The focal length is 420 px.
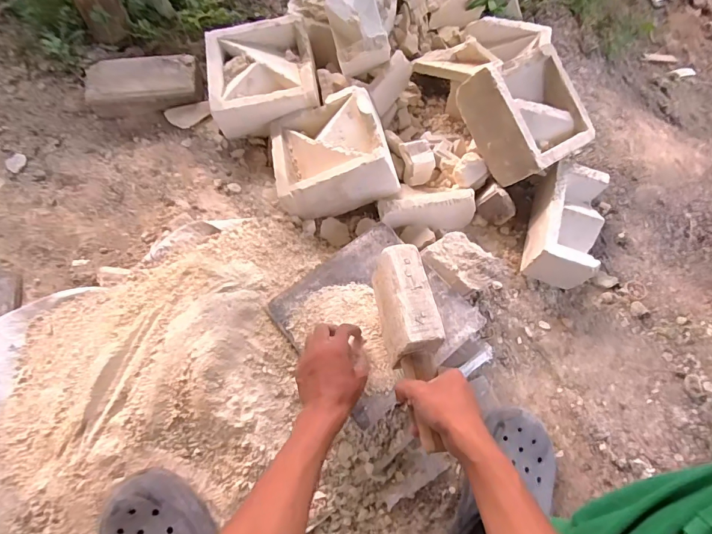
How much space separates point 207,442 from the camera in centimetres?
58.4

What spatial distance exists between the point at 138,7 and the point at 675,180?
1.18 metres

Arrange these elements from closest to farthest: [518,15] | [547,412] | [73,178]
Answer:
[547,412] → [73,178] → [518,15]

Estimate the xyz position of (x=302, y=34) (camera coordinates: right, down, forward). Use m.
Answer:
(-0.103, -0.454, 0.830)

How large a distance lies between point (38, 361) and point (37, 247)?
0.709ft

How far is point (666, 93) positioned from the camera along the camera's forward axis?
112.5 cm

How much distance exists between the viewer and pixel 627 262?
75.7cm

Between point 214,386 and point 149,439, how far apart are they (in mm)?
102

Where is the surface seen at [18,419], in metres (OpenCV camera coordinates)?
(-0.472, 0.214, 0.618)

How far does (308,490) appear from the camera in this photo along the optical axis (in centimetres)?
39.6

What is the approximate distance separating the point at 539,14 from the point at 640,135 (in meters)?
0.39

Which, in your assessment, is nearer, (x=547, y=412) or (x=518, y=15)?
(x=547, y=412)

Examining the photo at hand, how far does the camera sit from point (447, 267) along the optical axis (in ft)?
2.21

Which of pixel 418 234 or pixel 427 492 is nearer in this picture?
pixel 427 492

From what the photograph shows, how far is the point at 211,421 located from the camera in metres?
0.59

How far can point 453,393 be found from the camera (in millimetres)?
454

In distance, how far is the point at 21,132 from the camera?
34.40 inches

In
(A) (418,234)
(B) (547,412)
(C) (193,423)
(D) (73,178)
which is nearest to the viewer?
(C) (193,423)

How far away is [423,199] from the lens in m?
0.73

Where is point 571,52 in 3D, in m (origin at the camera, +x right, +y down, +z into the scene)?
(0.513, -0.508, 0.970)

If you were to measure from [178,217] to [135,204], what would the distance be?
0.11m

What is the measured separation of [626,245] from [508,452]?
1.558ft

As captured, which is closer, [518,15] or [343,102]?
[343,102]
